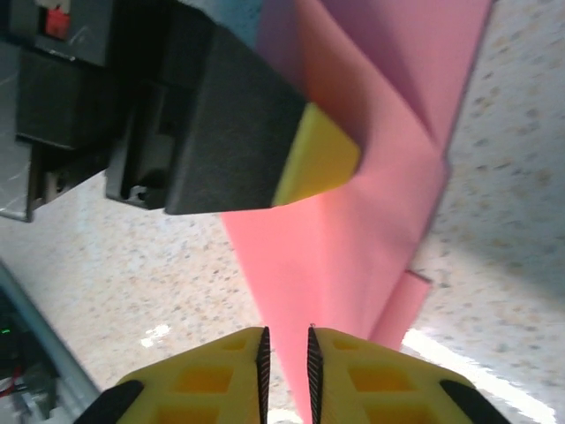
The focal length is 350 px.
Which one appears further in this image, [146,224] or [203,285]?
[146,224]

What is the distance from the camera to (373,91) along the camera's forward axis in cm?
13.2

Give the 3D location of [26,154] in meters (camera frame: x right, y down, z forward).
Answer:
(-0.059, -0.014, 0.078)

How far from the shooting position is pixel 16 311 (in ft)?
1.41

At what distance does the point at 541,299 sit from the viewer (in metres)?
0.11

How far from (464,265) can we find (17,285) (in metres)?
0.51

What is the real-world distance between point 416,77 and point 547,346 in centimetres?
9.8

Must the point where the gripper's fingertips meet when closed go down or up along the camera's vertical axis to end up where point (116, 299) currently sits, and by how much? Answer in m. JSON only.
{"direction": "down", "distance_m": 0.032}

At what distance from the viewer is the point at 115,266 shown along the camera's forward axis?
0.27m

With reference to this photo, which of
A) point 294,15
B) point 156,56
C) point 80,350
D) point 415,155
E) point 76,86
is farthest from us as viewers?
point 80,350

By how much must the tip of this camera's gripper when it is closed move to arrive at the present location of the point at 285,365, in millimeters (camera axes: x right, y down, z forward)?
(0, 40, 80)

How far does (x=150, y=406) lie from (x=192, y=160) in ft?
0.22

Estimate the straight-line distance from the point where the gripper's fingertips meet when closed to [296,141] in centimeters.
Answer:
5.9

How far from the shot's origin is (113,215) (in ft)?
0.86

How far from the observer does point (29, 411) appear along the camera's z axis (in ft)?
1.38

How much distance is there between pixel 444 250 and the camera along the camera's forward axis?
122mm

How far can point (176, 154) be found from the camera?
0.352 ft

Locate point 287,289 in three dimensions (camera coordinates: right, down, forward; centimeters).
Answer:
(0.2, 3.6, 16.7)

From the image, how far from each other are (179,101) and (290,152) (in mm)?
37

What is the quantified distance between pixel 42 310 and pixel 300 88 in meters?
0.39

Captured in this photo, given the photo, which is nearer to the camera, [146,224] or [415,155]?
[415,155]

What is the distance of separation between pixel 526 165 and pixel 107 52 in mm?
119

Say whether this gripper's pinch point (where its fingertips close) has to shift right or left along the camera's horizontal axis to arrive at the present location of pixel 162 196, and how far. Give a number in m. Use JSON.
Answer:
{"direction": "left", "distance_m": 0.042}

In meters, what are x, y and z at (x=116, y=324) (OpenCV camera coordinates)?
(-0.136, 0.088, 0.279)

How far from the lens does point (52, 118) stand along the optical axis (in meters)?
0.07

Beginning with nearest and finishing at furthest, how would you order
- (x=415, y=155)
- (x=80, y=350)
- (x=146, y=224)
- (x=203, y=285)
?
(x=415, y=155) < (x=203, y=285) < (x=146, y=224) < (x=80, y=350)
